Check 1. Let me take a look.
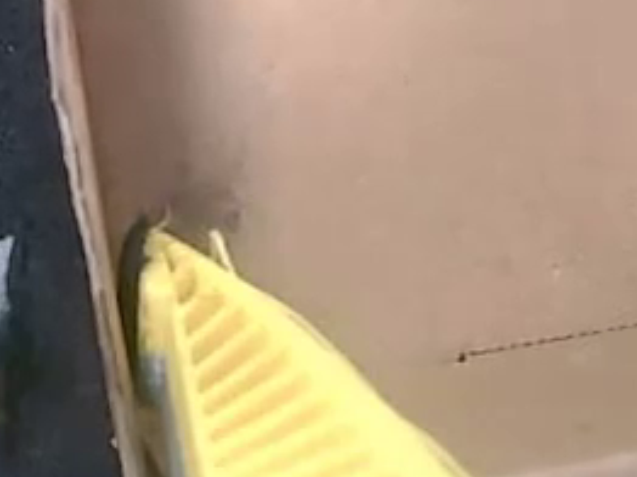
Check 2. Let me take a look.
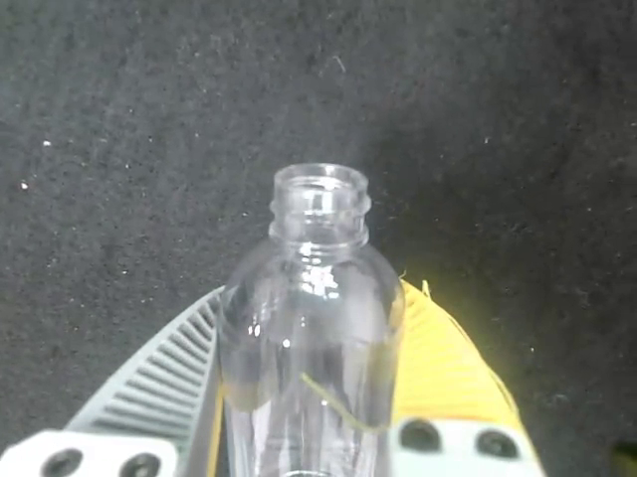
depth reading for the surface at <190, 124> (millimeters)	129
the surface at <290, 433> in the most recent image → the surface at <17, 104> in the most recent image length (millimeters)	116
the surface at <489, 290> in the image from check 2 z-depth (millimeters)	145
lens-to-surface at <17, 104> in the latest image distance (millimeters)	129
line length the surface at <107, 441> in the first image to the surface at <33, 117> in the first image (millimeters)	47
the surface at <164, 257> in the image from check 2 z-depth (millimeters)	145
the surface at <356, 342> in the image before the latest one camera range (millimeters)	161
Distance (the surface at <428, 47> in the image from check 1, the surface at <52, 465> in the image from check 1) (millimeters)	80
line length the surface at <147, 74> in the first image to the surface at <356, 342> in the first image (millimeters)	48
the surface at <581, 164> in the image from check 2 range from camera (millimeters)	129
